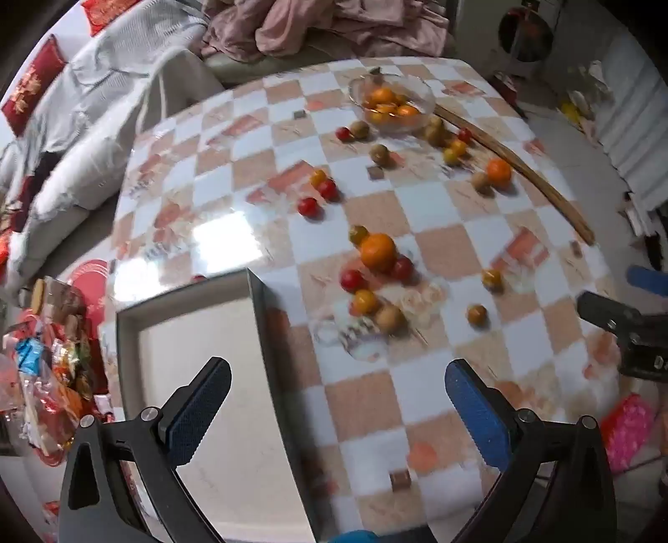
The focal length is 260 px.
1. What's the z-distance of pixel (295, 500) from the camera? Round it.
19cm
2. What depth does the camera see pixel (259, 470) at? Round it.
20cm
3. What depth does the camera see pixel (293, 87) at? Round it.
36cm
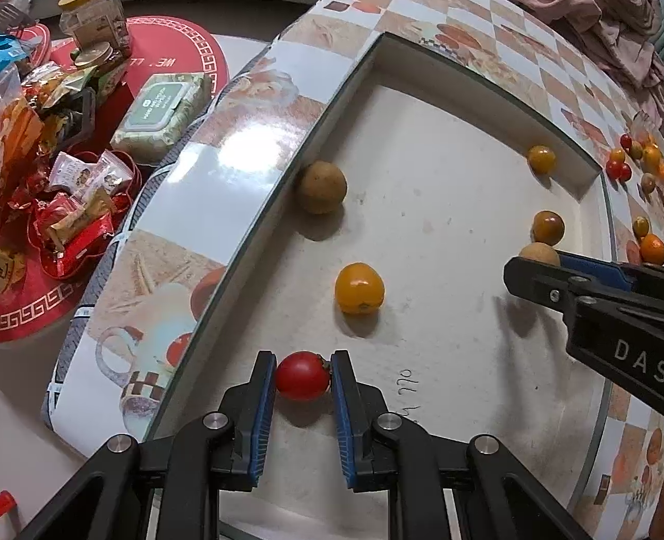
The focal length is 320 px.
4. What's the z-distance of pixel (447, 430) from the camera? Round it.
13cm
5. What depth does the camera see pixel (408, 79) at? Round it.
21cm
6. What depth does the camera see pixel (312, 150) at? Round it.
15cm
